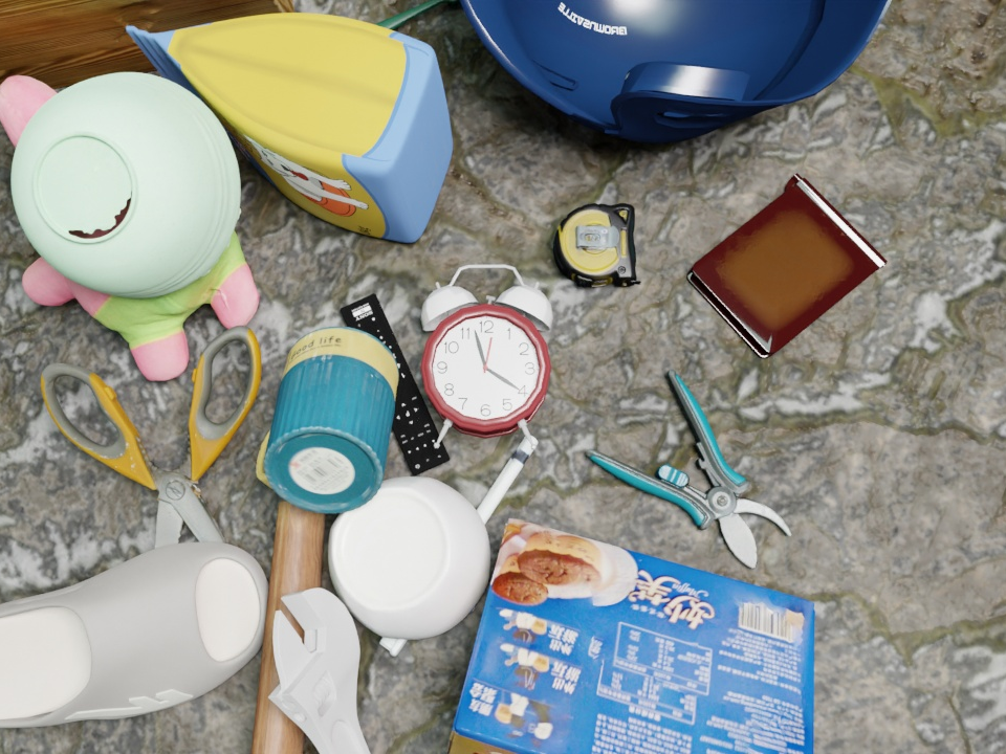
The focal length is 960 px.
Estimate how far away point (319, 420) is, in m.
0.623
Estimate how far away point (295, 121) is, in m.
0.636
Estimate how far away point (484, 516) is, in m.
0.687
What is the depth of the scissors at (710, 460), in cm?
68.2
